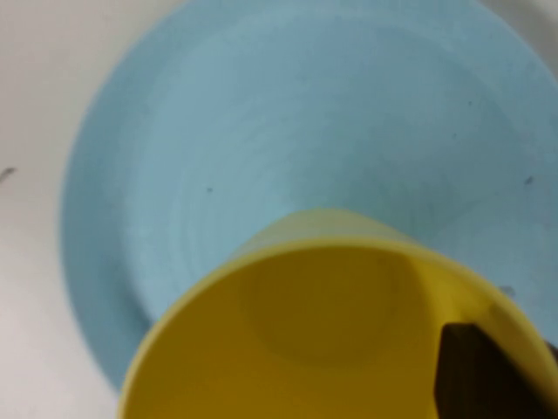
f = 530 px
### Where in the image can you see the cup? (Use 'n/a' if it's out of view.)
(305, 341)

